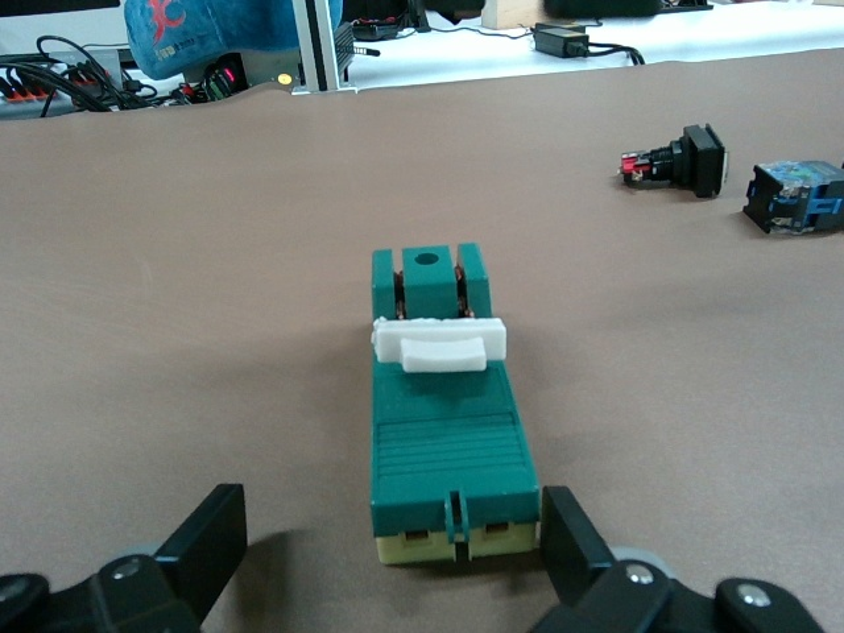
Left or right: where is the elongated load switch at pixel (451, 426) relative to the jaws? Right!
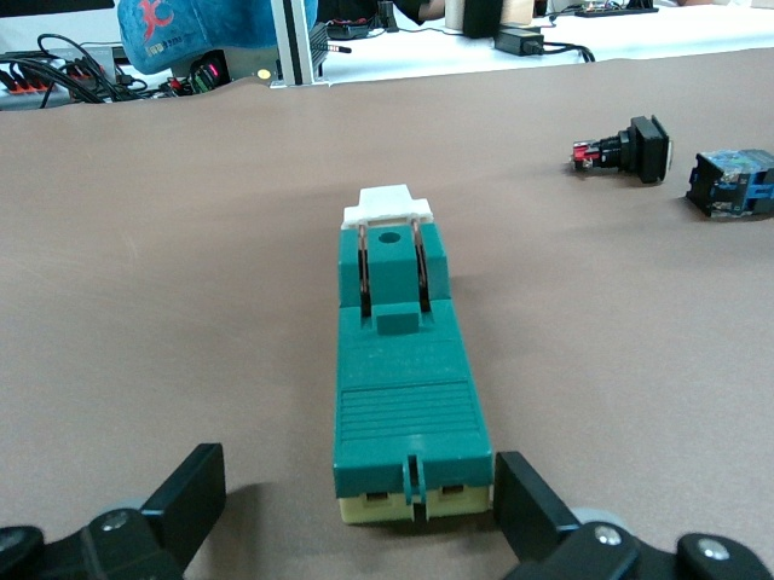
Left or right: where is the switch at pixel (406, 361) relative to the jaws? Right!
